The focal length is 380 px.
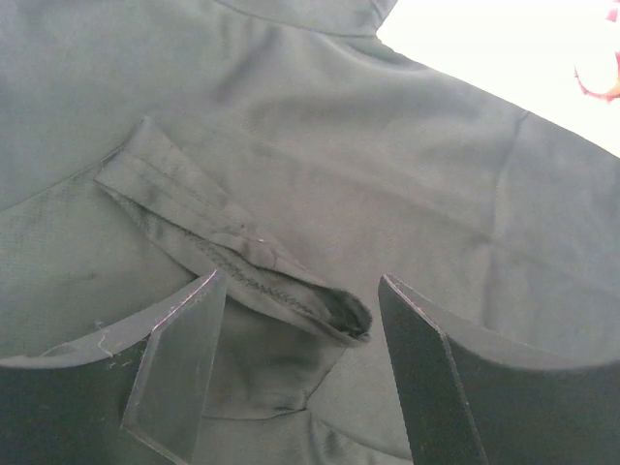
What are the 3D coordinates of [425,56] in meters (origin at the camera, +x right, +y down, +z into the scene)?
(0.079, -0.115, 0.242)

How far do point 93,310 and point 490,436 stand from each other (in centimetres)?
15.5

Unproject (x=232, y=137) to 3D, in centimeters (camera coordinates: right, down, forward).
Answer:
(-3.5, -5.0, 19.2)

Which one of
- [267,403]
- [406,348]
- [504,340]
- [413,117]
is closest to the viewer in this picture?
[504,340]

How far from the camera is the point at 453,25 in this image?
254mm

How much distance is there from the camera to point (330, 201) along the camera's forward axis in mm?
205

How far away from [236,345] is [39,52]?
0.524ft

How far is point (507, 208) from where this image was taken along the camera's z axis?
0.246m

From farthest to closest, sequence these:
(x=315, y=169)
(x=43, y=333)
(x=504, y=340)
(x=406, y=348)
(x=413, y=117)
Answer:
(x=413, y=117) → (x=315, y=169) → (x=43, y=333) → (x=406, y=348) → (x=504, y=340)

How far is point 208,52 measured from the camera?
0.638 feet

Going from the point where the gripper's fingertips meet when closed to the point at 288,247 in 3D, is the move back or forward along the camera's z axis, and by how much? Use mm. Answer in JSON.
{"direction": "forward", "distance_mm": 44}

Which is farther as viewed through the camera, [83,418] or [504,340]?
[504,340]

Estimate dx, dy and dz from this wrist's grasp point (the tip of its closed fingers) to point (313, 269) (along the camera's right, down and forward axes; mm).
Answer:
(7, -1, 46)

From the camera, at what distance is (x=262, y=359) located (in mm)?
180

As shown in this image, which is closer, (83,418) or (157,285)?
(83,418)

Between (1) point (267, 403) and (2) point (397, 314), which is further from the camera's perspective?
(1) point (267, 403)

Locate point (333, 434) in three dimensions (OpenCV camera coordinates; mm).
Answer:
(16, 98, 187)

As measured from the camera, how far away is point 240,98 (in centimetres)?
19.7

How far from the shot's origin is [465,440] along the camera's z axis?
0.070 meters

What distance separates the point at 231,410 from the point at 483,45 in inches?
11.00

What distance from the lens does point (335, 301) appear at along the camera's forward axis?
195 millimetres

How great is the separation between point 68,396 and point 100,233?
12.9 cm

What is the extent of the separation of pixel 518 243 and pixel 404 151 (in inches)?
3.89

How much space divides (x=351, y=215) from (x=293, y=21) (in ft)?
0.377

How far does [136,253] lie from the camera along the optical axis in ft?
0.557

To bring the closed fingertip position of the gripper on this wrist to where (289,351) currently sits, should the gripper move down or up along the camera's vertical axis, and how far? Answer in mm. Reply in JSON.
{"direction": "down", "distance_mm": 38}

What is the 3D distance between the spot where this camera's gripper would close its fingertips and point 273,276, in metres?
0.041
